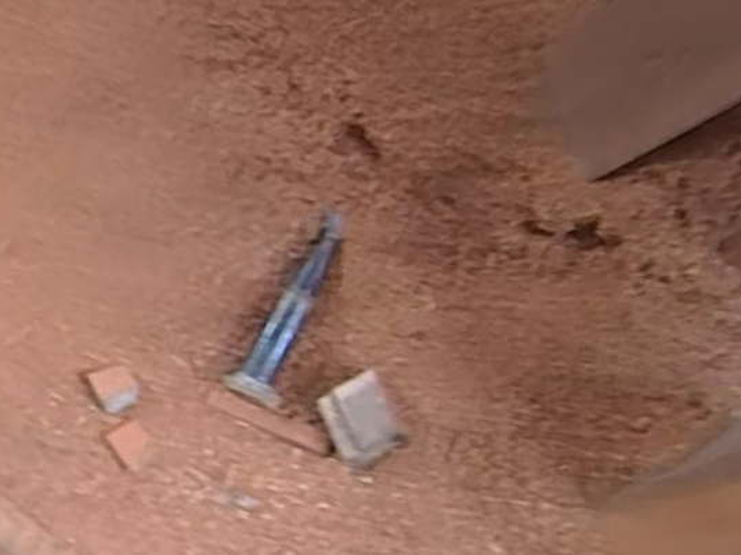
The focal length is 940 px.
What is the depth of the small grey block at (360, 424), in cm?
76.3
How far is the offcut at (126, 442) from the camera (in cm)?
74.3
